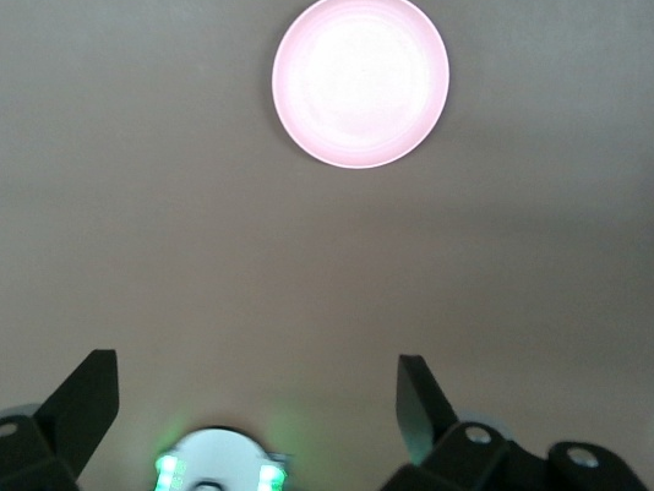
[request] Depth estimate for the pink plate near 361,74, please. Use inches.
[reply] 21.8 in
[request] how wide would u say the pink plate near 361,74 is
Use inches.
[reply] 7.8 in
